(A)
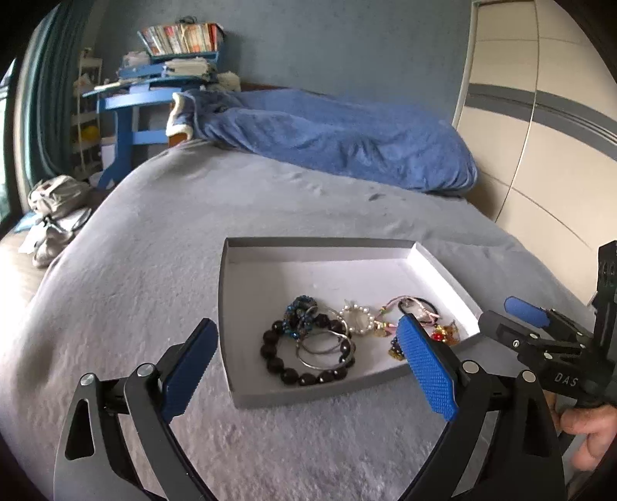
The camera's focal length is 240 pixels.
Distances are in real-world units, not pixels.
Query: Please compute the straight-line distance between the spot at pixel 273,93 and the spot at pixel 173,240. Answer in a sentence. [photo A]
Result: Going straight from the spot at pixel 273,93 to the spot at pixel 173,240 covers 1.052 m.
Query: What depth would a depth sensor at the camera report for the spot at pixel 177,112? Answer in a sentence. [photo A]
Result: The spot at pixel 177,112 appears at a camera distance of 0.675 m.
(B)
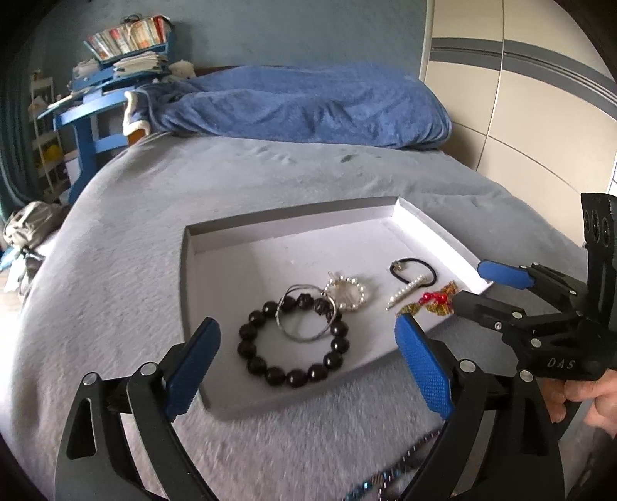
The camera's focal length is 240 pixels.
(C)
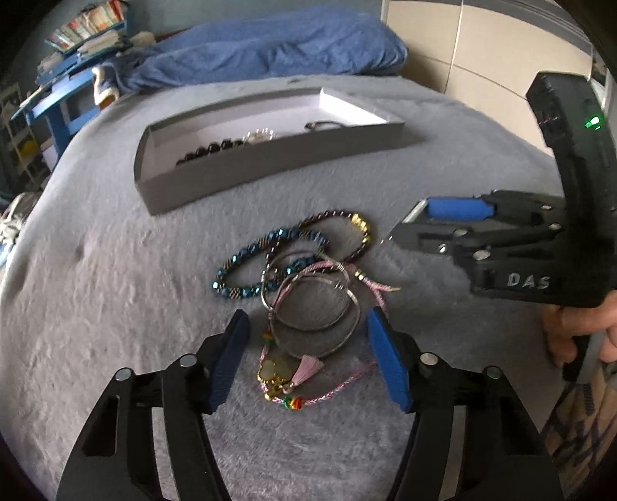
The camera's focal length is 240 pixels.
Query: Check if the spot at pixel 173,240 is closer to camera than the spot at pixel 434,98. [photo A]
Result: yep
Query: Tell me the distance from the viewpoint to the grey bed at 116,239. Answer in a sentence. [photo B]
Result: The grey bed at 116,239 appears at a camera distance of 0.240 m.
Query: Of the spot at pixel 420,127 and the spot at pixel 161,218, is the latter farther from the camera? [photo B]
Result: nope
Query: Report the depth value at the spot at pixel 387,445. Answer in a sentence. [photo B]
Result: The distance between the lens and the spot at pixel 387,445 is 0.114 m.
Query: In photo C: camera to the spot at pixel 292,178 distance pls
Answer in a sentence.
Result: The distance between the lens and the spot at pixel 292,178 is 0.204 m.
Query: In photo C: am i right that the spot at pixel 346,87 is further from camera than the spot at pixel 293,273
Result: yep
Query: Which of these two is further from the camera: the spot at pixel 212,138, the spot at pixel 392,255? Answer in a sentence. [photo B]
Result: Comparing how far the spot at pixel 212,138 and the spot at pixel 392,255 are from the camera, the farther is the spot at pixel 212,138.
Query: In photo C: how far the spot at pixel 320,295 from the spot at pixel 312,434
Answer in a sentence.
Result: Going straight from the spot at pixel 320,295 to the spot at pixel 312,434 covers 0.074 m.
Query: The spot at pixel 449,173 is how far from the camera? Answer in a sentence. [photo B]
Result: Judging by eye, the spot at pixel 449,173 is 0.665 m from the camera.
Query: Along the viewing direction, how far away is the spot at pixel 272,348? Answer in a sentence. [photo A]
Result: From the lens, the spot at pixel 272,348 is about 0.189 m away.
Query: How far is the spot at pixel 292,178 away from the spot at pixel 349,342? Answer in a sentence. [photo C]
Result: The 3D distance between the spot at pixel 292,178 and the spot at pixel 349,342 comes to 0.149 m.
